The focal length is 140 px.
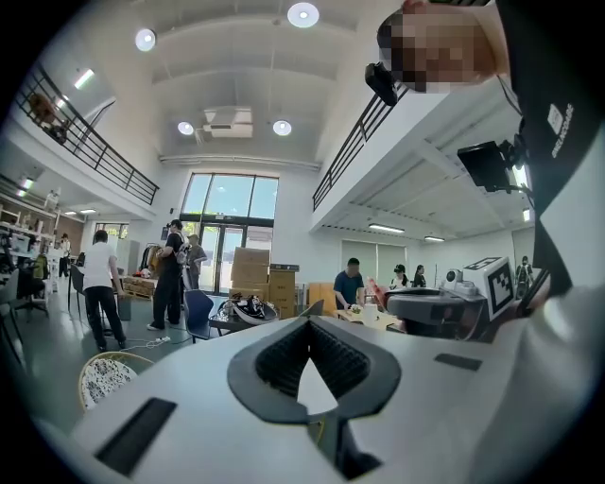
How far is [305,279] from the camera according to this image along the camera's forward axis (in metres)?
4.433

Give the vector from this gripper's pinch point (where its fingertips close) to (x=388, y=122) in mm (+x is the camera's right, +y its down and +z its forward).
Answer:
(957, -1463, 1099)

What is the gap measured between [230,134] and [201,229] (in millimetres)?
3376

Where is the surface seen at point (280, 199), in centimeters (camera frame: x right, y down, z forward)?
(-81.8, -149.1, 466.2)

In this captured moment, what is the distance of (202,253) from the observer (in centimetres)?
279.6

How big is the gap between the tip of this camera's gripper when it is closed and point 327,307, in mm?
4247

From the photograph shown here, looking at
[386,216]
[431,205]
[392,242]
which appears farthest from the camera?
[392,242]

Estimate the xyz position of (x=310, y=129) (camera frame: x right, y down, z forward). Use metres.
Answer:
(0.191, -3.623, 3.816)

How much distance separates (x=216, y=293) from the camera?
13.522ft

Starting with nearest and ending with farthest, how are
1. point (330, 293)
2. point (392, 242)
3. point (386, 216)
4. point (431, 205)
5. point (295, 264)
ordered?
point (431, 205) < point (386, 216) < point (330, 293) < point (295, 264) < point (392, 242)

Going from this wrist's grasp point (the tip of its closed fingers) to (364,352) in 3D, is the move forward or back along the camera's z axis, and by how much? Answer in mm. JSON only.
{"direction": "back", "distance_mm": 51}

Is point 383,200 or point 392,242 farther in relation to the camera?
point 392,242

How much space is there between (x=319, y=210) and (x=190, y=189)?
4.918 meters

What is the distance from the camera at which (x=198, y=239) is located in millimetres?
2920

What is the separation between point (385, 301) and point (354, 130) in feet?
9.973

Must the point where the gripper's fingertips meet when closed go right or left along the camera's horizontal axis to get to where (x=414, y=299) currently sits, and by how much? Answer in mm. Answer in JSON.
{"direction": "right", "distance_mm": 131}

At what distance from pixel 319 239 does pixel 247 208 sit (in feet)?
9.005

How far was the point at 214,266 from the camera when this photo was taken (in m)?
4.249

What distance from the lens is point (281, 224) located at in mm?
4557

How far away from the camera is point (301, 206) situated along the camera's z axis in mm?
4760

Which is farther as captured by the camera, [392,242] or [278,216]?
[392,242]

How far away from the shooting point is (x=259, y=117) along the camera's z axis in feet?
11.183

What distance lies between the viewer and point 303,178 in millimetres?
4911

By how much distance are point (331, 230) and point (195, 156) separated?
5558 millimetres

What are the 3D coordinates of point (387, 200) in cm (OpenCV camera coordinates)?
(172.5, -90.3, 267.5)

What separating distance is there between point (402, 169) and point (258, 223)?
4222 mm

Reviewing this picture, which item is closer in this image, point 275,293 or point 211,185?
point 275,293
